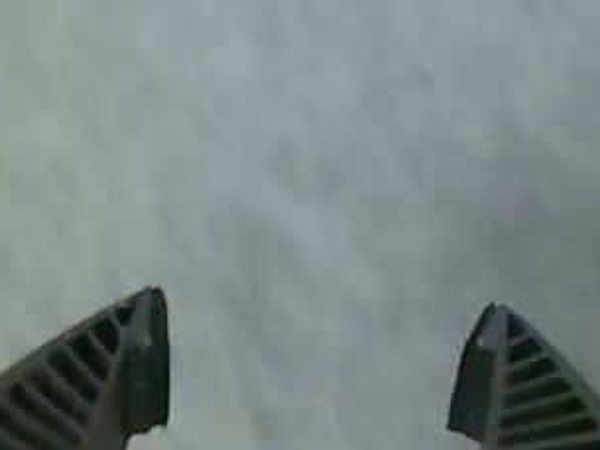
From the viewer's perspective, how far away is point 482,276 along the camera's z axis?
34.2 cm

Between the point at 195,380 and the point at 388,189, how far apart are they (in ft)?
0.331

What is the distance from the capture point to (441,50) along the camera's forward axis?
1.168ft

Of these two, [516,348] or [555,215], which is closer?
[516,348]

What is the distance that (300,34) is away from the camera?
349 mm

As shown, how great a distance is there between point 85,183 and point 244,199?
6.0 cm

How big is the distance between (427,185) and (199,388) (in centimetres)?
11.4

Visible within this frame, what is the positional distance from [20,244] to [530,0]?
0.728 feet

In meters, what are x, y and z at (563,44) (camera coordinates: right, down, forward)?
(0.104, -0.072, 0.364)

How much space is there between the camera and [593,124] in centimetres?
35.9

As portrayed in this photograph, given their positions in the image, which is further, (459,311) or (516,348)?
(459,311)

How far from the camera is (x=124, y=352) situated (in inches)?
4.47

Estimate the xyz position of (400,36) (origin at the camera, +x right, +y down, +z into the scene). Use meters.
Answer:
(0.040, -0.075, 0.355)

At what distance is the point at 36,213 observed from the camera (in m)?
0.323

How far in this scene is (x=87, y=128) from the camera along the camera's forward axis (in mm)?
331

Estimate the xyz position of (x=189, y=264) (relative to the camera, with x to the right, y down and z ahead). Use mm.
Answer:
(-40, 15, 327)

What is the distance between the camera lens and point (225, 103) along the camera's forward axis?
34.1 centimetres

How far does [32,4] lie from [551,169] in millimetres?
211

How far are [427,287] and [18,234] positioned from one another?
15.2 cm

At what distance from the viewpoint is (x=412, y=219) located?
342mm

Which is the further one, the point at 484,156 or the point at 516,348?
the point at 484,156
